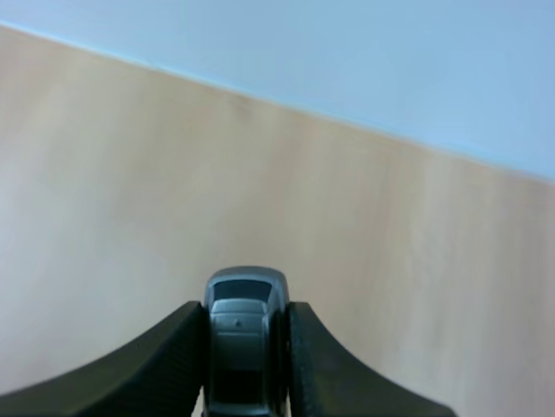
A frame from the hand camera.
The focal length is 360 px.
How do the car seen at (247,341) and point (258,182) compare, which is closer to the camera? the car seen at (247,341)
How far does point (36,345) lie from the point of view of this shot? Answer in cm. 19.8 centimetres
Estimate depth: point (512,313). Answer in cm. 20.3 centimetres
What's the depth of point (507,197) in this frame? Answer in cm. 22.8 centimetres
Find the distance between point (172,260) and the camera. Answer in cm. 21.4 centimetres
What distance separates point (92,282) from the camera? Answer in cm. 21.0 centimetres
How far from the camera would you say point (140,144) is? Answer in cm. 24.1 centimetres
